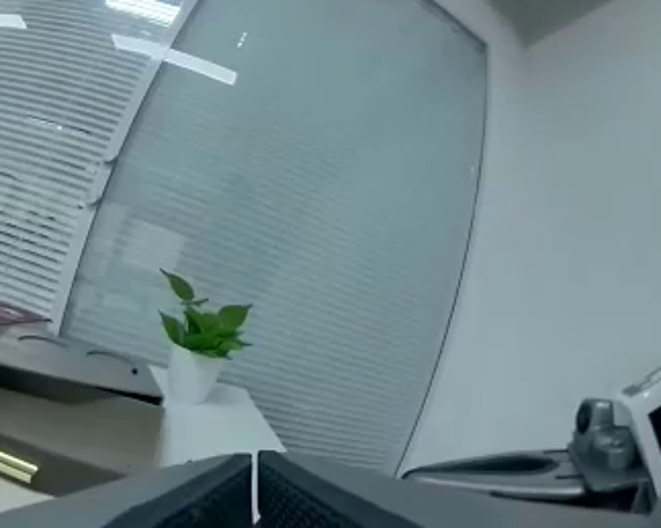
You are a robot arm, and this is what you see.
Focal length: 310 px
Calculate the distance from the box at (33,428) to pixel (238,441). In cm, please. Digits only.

28.1

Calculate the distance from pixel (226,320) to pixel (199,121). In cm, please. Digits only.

50.2

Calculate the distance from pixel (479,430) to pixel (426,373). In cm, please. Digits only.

24.4

